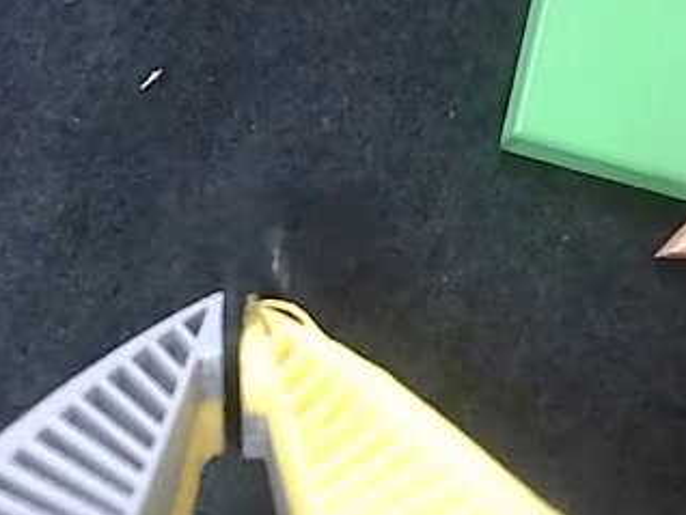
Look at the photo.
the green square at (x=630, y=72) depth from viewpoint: 15.6 centimeters
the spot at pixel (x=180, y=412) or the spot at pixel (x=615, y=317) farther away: The spot at pixel (x=615, y=317)
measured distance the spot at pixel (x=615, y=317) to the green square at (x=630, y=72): 3.9 centimeters
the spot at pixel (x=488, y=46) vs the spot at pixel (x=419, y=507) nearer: The spot at pixel (x=419, y=507)
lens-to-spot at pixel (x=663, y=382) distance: 15.9 centimeters
